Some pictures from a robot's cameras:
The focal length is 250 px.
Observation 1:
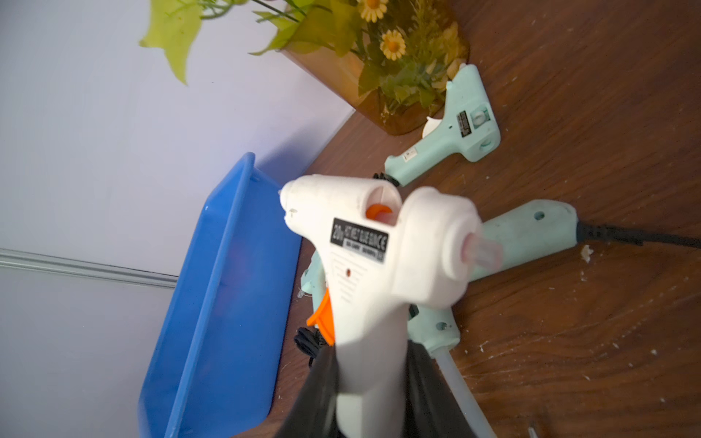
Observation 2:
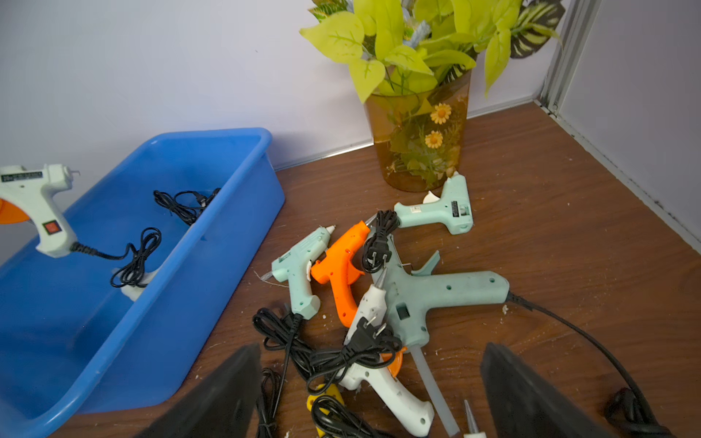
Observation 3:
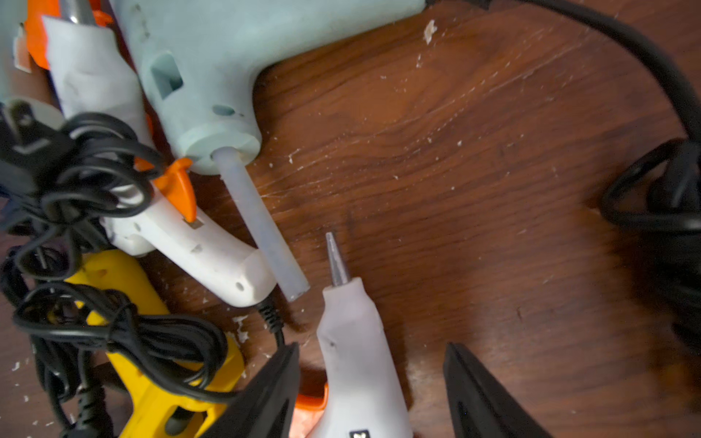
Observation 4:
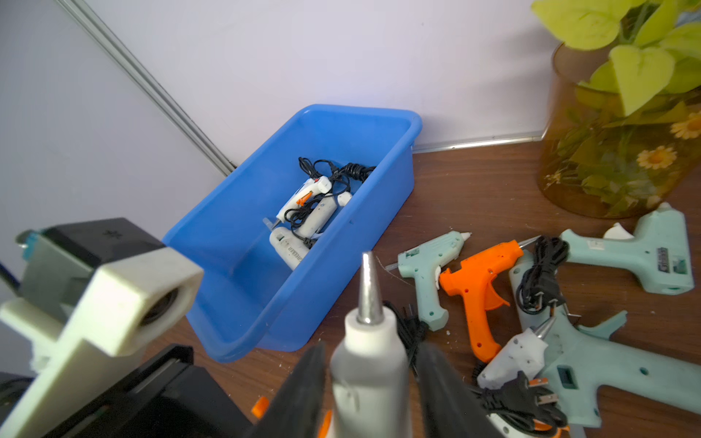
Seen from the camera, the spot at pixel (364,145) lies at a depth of four hundred sixty-seven millimetres.
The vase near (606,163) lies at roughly two hundred sixty-eight millimetres from the camera.
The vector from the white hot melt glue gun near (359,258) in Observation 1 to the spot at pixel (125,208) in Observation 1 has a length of seven hundred twenty-seven millimetres.
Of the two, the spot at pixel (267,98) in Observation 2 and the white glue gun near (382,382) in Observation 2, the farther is the spot at pixel (267,98) in Observation 2.
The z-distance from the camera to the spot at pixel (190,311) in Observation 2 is three hundred thirteen millimetres.
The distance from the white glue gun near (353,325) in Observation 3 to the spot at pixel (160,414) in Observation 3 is one hundred fifteen millimetres.
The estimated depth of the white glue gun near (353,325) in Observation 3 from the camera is one hundred thirteen millimetres.
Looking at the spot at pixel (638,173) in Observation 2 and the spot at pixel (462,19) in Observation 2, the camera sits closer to the spot at pixel (462,19) in Observation 2.
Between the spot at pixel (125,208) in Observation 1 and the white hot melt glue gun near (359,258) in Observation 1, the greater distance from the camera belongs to the spot at pixel (125,208) in Observation 1.
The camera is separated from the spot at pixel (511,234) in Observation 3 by one hundred fifteen millimetres.
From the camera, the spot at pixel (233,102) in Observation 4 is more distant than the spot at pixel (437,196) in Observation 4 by one hundred forty-four millimetres.
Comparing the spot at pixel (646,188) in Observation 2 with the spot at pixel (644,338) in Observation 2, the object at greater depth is the spot at pixel (646,188) in Observation 2.
